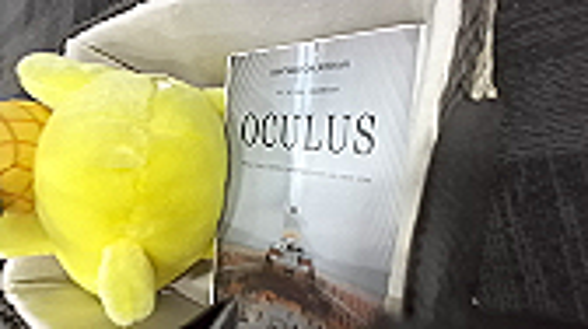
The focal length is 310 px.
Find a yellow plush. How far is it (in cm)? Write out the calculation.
Position in the image: (148, 246)
Edges: (101, 300), (127, 71)
Apparent size = √((127 - 101)² + (300 - 71)²) = 230 px
Actual size ≈ 18.2 cm
Depth = focal length × actual size / apparent size = 310 × 18.2 / 230 = 24.5 cm
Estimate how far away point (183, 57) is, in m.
0.30
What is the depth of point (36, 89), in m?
0.27
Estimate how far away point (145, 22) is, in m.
0.27
